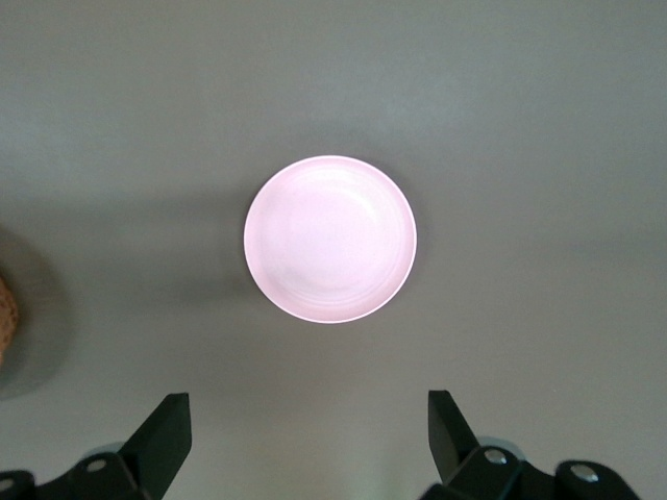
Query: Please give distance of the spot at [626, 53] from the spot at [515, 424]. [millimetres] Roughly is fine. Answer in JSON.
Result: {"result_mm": 480}
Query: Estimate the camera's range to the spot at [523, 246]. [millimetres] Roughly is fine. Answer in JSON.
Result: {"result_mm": 494}
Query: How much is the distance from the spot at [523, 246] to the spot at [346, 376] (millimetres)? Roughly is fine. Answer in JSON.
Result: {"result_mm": 280}
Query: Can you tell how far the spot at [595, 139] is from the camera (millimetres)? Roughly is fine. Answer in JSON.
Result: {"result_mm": 463}
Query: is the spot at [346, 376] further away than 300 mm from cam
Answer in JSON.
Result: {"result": true}
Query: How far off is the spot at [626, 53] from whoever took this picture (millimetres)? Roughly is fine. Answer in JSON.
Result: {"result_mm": 440}
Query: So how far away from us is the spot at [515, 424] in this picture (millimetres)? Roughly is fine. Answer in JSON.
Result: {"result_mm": 559}
